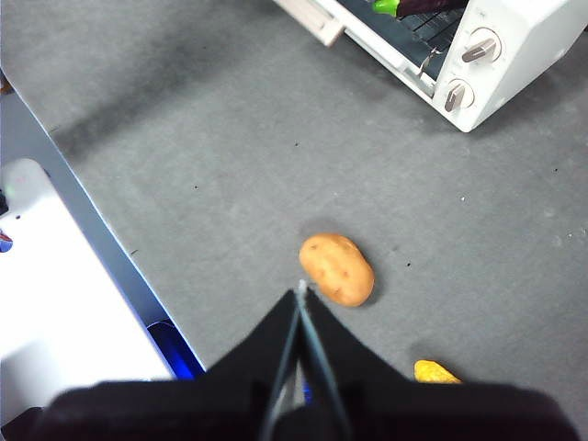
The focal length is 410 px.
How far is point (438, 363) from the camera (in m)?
0.450
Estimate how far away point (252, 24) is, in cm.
63.4
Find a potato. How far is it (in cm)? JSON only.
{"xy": [332, 259], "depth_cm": 44.0}
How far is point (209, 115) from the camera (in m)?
0.572
